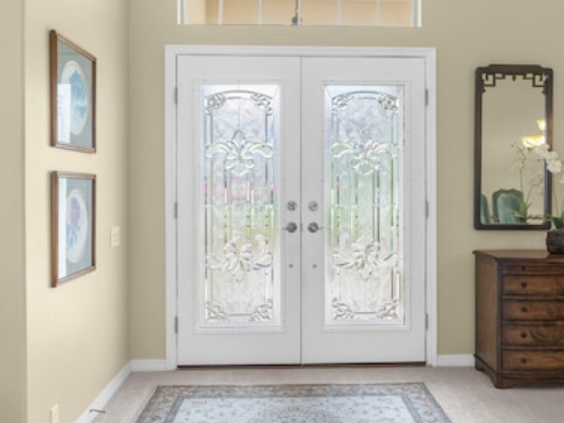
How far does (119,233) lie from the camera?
4170 mm

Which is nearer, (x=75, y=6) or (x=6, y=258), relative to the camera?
(x=6, y=258)

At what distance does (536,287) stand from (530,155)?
97 cm

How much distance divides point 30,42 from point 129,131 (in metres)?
1.75

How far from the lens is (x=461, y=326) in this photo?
4476mm

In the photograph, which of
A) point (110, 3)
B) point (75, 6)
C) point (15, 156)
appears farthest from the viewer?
point (110, 3)

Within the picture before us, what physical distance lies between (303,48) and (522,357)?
2.45 metres

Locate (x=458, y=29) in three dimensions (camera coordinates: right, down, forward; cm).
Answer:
(122, -126, 441)

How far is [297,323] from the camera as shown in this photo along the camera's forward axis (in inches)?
175

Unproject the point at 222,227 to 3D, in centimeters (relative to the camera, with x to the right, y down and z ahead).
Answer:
(-40, 11, 445)

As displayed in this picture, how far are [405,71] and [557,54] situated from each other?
108cm

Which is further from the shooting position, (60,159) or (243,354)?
(243,354)

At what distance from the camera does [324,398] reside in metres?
3.82

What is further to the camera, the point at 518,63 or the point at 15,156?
the point at 518,63

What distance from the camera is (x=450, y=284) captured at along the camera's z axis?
4469mm

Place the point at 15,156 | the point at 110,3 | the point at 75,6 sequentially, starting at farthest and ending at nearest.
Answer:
the point at 110,3 → the point at 75,6 → the point at 15,156

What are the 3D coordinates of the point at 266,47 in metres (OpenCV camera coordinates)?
(-0.11, -1.11, 4.38)

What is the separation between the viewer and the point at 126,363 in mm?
4374

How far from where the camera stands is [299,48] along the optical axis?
4381 mm

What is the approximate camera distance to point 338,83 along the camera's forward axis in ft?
14.4

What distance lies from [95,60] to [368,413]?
7.98 ft

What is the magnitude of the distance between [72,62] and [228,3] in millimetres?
1650

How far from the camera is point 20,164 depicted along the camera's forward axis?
8.58 ft
